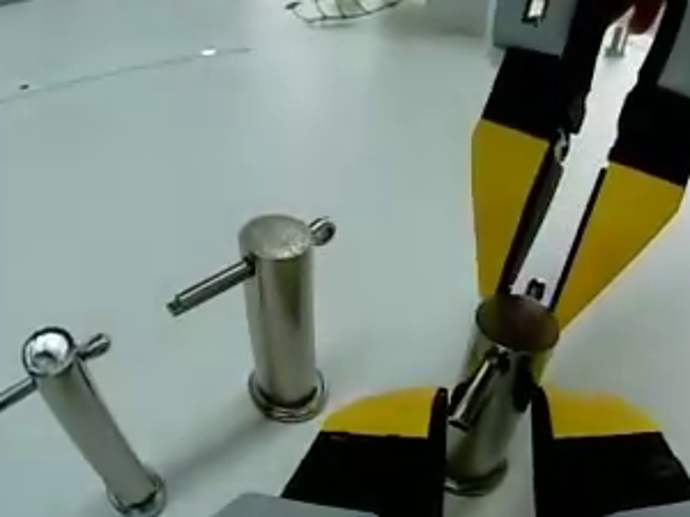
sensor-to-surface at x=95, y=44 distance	47.7 centimetres.
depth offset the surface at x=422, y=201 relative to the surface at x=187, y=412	11.8 centimetres.
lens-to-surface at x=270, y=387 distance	14.7 centimetres.
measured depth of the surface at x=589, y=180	30.9 centimetres.
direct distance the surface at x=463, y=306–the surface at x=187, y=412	11.8 centimetres.
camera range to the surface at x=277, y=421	15.1 centimetres.
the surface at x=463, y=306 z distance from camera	20.0 centimetres.
